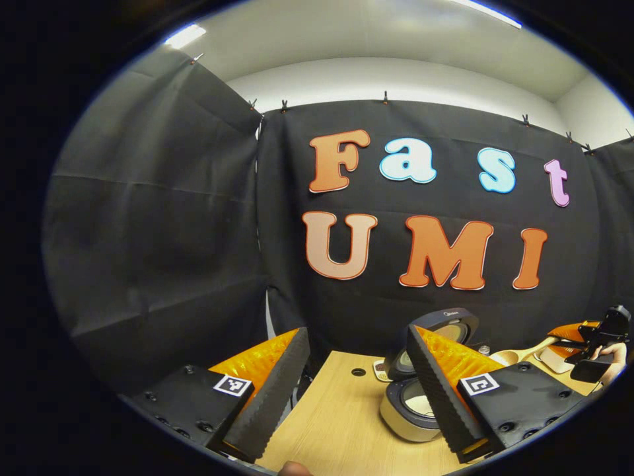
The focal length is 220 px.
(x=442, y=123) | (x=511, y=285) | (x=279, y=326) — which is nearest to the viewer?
(x=511, y=285)

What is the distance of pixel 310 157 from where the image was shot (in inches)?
36.07

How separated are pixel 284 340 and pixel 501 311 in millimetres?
976

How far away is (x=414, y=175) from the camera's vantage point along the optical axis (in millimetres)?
754

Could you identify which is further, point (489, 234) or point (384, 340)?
point (384, 340)

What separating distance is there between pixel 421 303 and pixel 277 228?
0.75 m

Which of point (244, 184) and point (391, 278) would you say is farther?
point (244, 184)

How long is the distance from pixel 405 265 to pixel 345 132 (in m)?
0.72

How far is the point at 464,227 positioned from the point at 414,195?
25.0 centimetres

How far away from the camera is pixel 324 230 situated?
906 millimetres

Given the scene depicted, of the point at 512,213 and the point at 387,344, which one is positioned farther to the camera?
the point at 387,344

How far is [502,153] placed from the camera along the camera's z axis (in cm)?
58.9

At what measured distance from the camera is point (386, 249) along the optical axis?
2.606 feet

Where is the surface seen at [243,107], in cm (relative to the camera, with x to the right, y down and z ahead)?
(-40.9, -73.5, 83.1)

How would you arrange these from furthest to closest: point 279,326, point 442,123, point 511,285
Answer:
point 279,326 > point 442,123 > point 511,285

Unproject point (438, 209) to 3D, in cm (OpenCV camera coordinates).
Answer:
(46.9, -12.8, 71.6)

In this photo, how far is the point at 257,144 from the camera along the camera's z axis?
3.310 feet

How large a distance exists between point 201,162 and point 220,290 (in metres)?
0.54

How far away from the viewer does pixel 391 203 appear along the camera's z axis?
0.79m

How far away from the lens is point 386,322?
0.81 metres

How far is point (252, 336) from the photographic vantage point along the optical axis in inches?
34.34

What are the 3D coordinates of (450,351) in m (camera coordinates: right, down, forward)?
(0.075, 0.077, 0.089)

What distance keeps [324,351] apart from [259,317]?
0.42m
